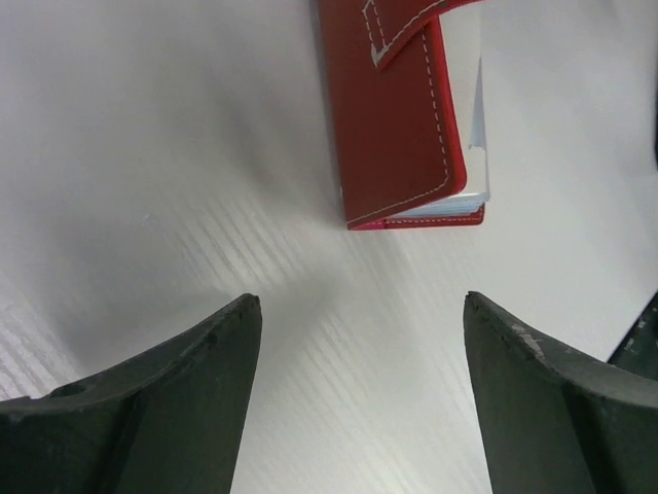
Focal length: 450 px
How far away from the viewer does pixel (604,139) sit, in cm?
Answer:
27.1 centimetres
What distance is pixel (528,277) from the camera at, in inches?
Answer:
9.3 inches
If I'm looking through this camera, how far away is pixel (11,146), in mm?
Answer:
138 millimetres
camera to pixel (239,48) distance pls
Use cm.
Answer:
16.8 centimetres
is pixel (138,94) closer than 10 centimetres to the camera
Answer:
no
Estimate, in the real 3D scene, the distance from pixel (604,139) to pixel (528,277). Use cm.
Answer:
11.5 centimetres
